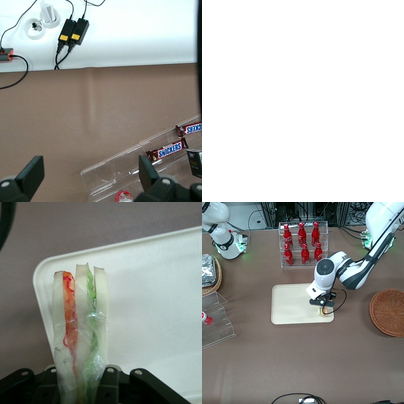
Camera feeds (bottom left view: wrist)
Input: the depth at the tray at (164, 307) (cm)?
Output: approximately 24.3 cm
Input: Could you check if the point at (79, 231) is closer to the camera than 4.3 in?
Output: no
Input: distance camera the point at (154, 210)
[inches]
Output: approximately 8.7 in
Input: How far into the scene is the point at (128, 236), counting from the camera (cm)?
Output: approximately 22.6 cm
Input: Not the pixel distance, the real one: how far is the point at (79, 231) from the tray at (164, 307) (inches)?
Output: approximately 6.5 in
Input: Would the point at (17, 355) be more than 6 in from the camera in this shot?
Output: yes
